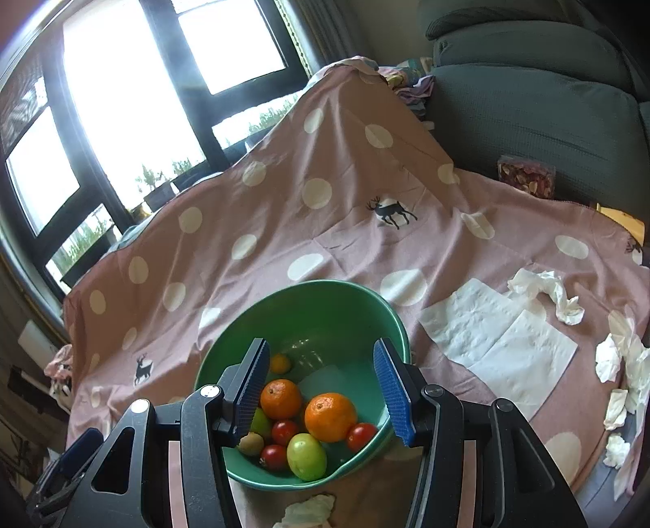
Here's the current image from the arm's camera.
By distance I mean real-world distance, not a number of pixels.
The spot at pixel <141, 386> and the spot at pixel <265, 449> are 27.0 cm apart.
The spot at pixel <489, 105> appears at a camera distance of 37.7 cm.
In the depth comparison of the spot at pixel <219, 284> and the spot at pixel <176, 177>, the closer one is the spot at pixel <219, 284>.
